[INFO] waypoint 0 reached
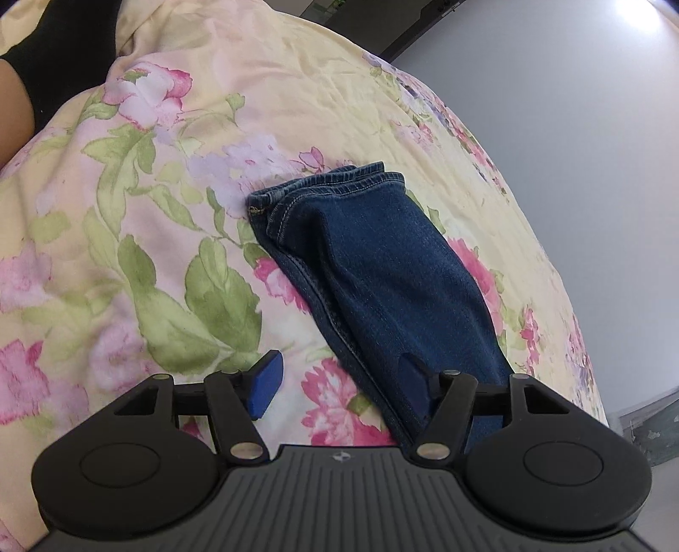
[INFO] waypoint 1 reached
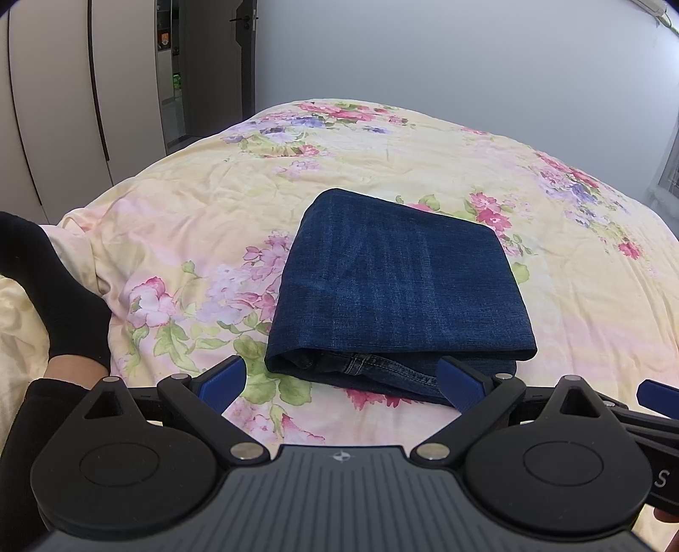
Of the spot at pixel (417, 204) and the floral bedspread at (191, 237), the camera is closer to the floral bedspread at (191, 237).
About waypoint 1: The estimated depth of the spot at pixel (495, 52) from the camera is 54.0 in.
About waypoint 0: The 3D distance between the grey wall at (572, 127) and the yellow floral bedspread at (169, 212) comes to 81.7 in.
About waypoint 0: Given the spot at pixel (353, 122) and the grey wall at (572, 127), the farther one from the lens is the grey wall at (572, 127).
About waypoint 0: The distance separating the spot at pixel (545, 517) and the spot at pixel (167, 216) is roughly 7.0 in.
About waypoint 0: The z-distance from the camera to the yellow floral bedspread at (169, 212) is 5.6 in.
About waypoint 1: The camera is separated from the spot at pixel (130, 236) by 12.5 in.
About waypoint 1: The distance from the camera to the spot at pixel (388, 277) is 10.8 in.
